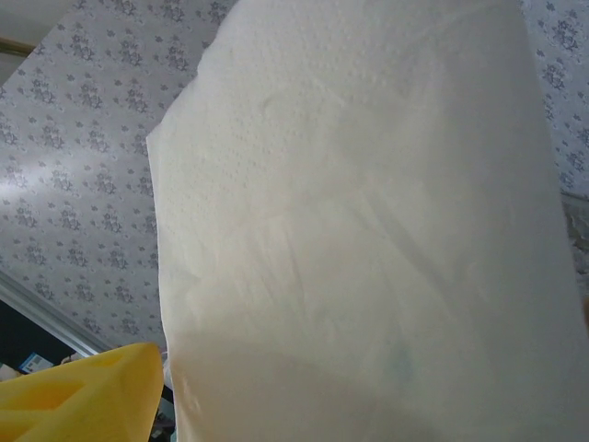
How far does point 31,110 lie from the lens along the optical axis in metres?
0.698

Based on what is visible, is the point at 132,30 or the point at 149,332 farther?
the point at 149,332

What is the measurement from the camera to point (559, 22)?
484mm

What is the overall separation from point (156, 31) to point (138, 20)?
0.037 m

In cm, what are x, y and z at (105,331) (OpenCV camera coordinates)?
(-45.6, 26.5, 85.4)

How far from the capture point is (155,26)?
2.217 ft

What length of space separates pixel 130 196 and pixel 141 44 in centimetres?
30.3

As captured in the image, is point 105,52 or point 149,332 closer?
point 105,52

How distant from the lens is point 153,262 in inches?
32.06

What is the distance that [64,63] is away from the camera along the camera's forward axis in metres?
0.679

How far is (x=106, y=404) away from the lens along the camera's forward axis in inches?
2.69

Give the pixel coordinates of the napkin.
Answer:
[368,239]

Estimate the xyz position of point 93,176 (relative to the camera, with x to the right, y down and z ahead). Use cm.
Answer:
(-42.3, -9.4, 74.6)

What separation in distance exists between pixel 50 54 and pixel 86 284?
48.0 cm

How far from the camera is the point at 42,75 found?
2.237 feet

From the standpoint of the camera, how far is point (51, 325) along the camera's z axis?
31.73 inches

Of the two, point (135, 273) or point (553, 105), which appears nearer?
point (553, 105)

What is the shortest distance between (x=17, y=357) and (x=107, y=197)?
54.3cm
